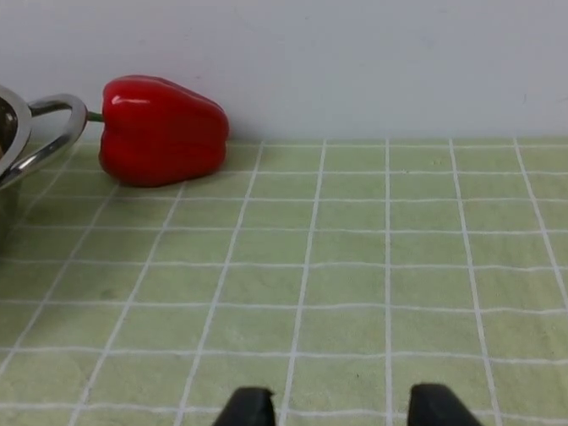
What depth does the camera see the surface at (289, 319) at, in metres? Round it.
0.38 m

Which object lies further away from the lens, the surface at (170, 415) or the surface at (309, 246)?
the surface at (309, 246)

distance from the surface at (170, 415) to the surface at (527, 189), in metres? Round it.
0.26 m

